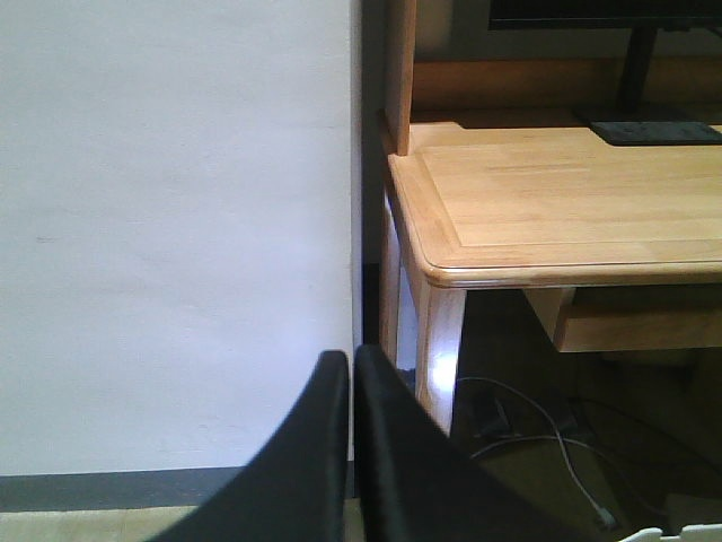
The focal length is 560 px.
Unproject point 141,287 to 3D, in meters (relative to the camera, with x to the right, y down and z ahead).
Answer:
(-0.319, 0.061, 0.863)

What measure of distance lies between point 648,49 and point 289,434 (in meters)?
0.973

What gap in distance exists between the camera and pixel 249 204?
2.626ft

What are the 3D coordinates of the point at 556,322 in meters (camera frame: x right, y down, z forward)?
(0.217, 0.078, 0.591)

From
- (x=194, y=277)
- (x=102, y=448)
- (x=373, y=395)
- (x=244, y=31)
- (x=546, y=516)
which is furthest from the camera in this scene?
(x=102, y=448)

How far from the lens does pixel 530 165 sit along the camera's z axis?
741 millimetres

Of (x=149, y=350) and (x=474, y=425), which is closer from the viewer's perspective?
(x=149, y=350)

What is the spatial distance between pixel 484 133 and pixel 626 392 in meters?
0.898

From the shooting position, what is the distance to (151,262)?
2.759 feet

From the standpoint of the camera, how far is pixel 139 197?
0.787m

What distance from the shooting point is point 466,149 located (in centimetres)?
79.7

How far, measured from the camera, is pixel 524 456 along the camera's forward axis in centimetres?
124.1

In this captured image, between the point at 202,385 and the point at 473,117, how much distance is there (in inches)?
25.32

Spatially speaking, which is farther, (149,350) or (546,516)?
(149,350)

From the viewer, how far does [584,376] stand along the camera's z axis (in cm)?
144.7

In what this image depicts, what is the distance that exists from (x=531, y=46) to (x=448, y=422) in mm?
671

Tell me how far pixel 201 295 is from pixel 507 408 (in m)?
0.840

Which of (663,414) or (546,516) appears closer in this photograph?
(546,516)

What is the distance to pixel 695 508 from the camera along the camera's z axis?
3.631 feet

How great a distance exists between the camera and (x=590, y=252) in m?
0.549

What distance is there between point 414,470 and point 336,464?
1.0cm

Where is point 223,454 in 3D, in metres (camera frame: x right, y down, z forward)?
(-0.235, 0.385, 1.051)

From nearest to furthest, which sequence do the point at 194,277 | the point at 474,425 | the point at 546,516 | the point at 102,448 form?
the point at 546,516 → the point at 194,277 → the point at 102,448 → the point at 474,425
